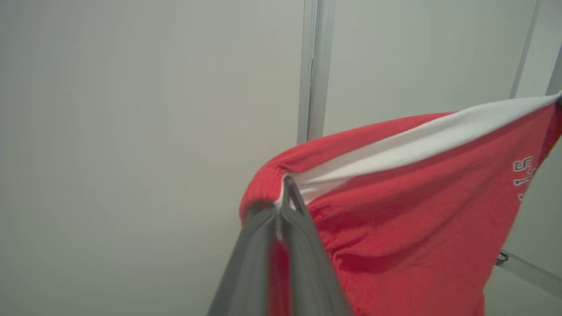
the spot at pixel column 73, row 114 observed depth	31.6 cm
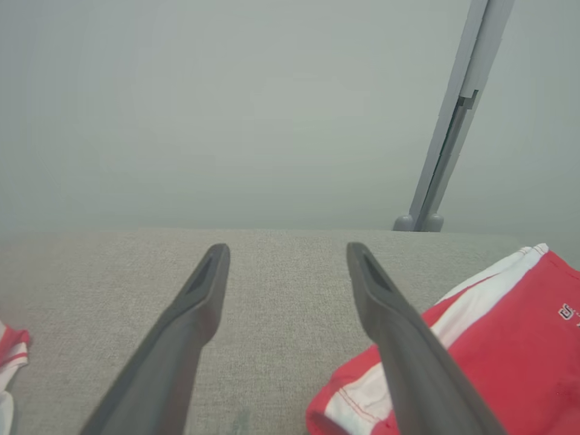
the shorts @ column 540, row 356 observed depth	18.0 cm
